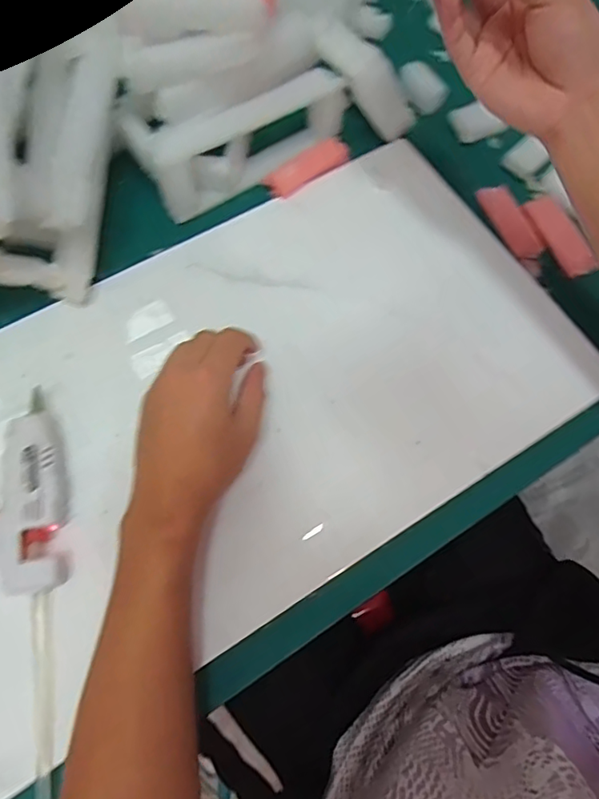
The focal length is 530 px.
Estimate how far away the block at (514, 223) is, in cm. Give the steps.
Edge pixels: (488, 187), (535, 259)
Real size ≈ 7.9 cm
Size in pixels = √((535 - 488)² + (259 - 187)²) = 86 px
Distance from the camera = focal length × real size / size in pixels = 530 × 7.9 / 86 = 48.7 cm
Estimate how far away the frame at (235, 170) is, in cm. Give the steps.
Edge pixels: (121, 140), (347, 104)
Real size ≈ 20.5 cm
Size in pixels = √((347 - 121)² + (140 - 104)²) = 229 px
Distance from the camera = focal length × real size / size in pixels = 530 × 20.5 / 229 = 47.4 cm
